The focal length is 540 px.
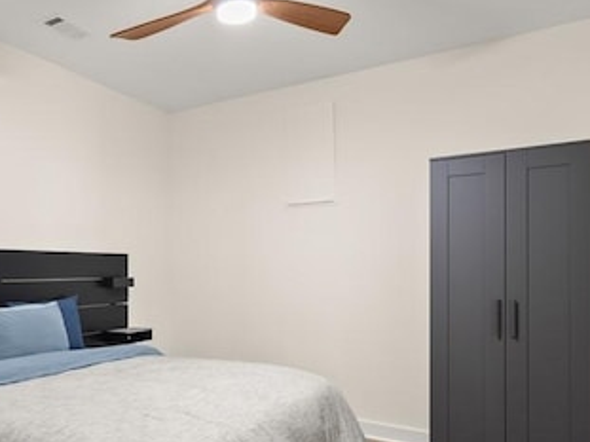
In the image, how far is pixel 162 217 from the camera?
4.98 m

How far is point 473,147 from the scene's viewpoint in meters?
3.94

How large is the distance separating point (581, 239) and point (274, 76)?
2.42 metres

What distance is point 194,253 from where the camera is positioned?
4912 millimetres

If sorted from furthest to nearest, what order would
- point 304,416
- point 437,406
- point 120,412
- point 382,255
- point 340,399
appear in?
1. point 382,255
2. point 437,406
3. point 340,399
4. point 304,416
5. point 120,412

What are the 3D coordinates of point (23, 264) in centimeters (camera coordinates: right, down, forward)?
(-186, 30, 346)

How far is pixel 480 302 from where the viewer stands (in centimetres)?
335

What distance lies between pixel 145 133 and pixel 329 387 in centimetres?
304

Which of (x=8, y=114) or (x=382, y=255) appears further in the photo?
(x=382, y=255)

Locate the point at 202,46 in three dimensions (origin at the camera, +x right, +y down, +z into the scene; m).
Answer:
(-0.66, -1.18, 3.76)

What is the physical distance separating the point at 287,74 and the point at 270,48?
509 mm

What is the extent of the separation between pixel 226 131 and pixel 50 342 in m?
2.53

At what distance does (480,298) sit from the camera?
336 centimetres

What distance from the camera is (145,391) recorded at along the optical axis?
230 cm

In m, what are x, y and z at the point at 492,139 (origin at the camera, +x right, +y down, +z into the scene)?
(1.27, -0.52, 3.91)

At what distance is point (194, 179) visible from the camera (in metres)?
4.98

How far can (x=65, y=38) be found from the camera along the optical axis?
11.4 ft

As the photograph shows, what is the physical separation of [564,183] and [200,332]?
3.06 metres

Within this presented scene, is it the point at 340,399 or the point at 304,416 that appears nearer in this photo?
the point at 304,416

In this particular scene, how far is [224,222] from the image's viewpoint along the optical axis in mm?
4792

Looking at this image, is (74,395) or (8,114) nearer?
(74,395)

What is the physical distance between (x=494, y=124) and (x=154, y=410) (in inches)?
117

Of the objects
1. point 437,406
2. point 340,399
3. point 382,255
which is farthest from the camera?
point 382,255
